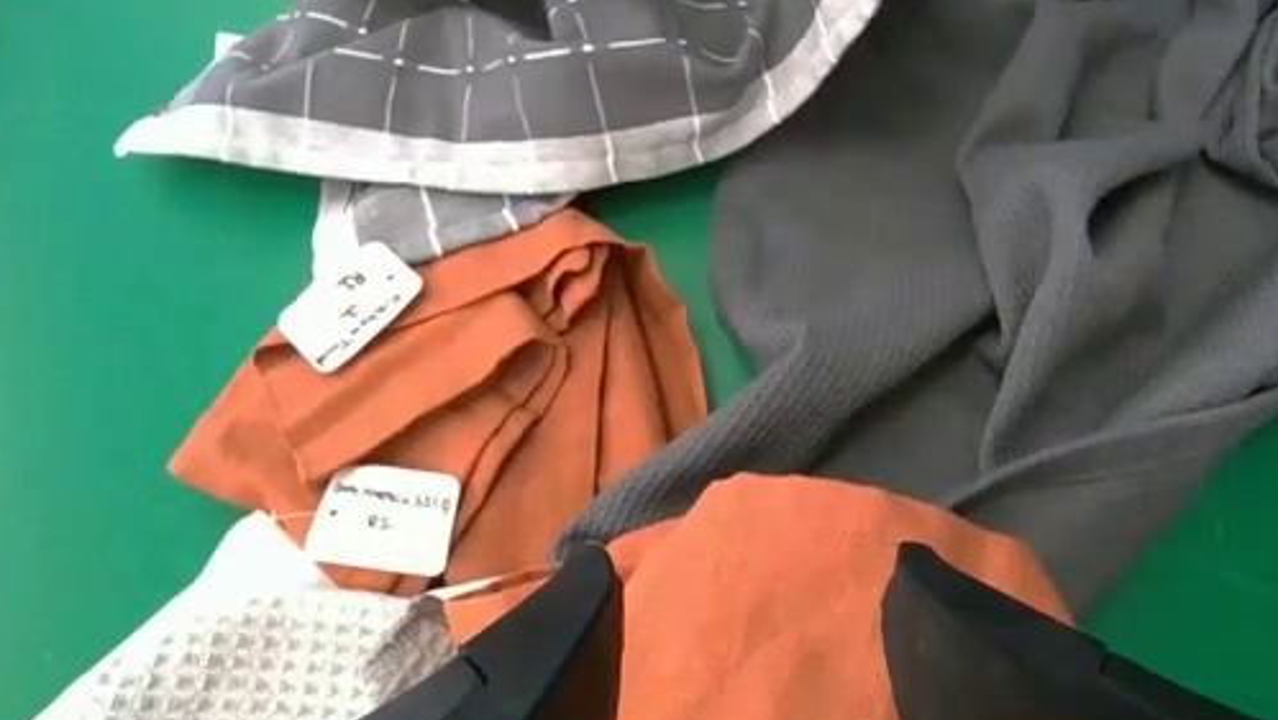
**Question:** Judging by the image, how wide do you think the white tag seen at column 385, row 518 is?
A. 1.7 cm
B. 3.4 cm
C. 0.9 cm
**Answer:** B

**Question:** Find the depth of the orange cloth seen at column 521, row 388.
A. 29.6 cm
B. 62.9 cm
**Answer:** A

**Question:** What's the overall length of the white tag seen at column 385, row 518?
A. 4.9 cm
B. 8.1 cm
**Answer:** A

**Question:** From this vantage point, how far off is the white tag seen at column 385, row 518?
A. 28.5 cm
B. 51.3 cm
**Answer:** A

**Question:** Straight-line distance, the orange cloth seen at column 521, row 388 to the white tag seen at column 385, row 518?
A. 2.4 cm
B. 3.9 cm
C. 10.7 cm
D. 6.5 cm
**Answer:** D

